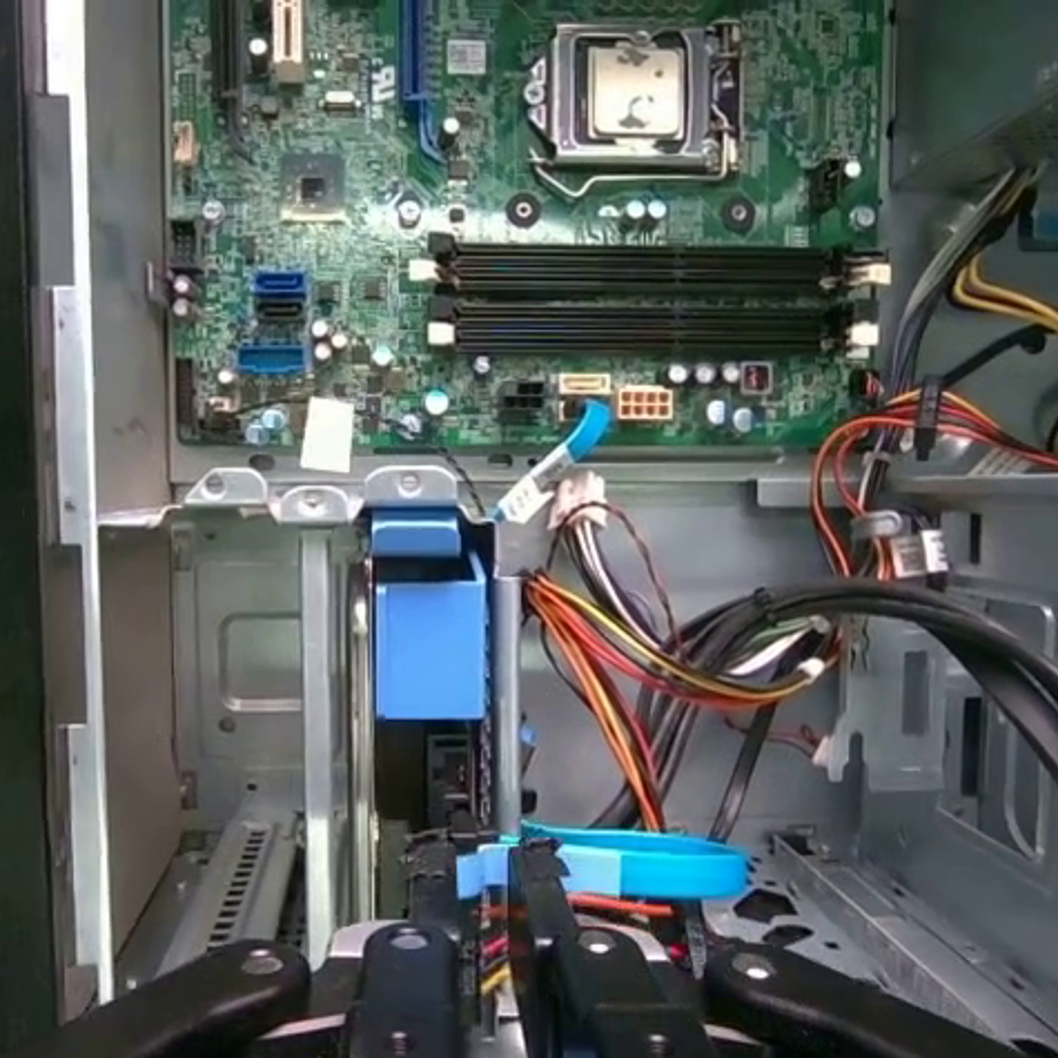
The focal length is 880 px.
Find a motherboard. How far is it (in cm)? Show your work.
Location: (462, 217)
Opposite edges: (170, 224), (878, 224)
Size in the image = 878 - 170 = 708 px
Physical size ≈ 24.7 cm
Depth = focal length × physical size / size in the image = 880 × 24.7 / 708 = 30.7 cm
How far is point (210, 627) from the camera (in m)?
0.32
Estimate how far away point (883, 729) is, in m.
0.28
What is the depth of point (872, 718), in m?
0.28
